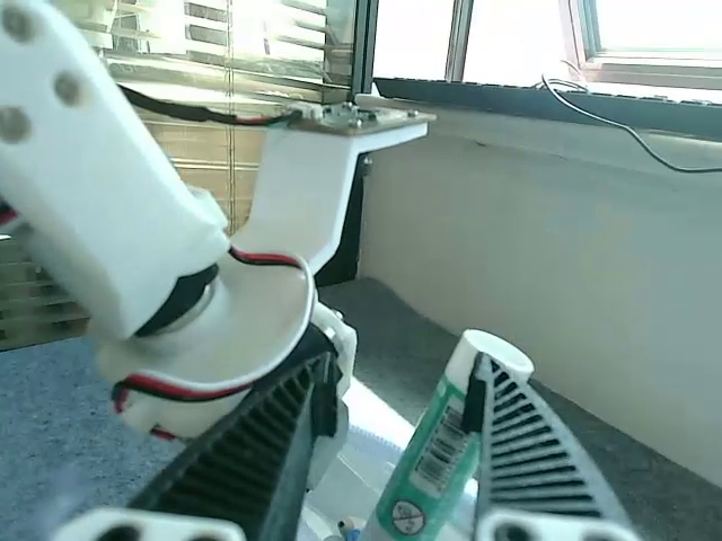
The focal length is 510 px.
Q1. Find the distance between point [687, 228] and the camera. Round it.
A1. 0.41 meters, roughly.

Q2. Tell me the distance from the viewpoint to point [370, 94]. Round it.
A2. Maybe 0.72 meters.

Q3. What distance is point [677, 364] from the camera at? Round it.
A3. 0.44 meters from the camera.

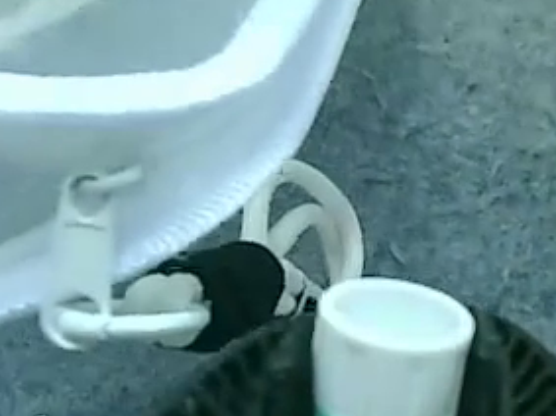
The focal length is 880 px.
Q4. Find the distance between point [266, 385] and the camera. Round it.
A4. 0.11 meters, roughly.

Q5. Tell me the distance from the viewpoint to point [488, 2]. Round it.
A5. Maybe 0.29 meters.

Q6. What distance is point [523, 40] from the camera at? Round it.
A6. 0.28 meters from the camera.

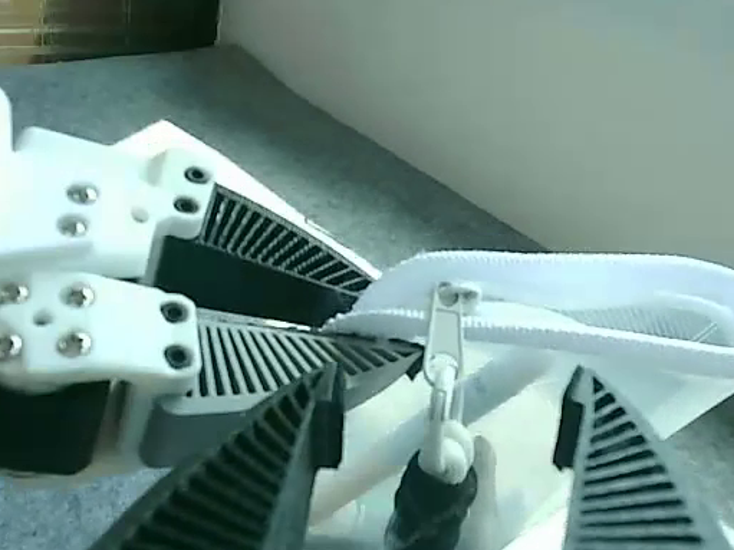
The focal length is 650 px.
Q7. Find the distance between point [193, 33] and the camera. Round it.
A7. 0.84 meters, roughly.

Q8. Tell me the distance from the viewpoint to point [471, 226]. Round it.
A8. Maybe 0.58 meters.

Q9. What distance is point [655, 171] from the camera at? Round it.
A9. 0.50 meters from the camera.

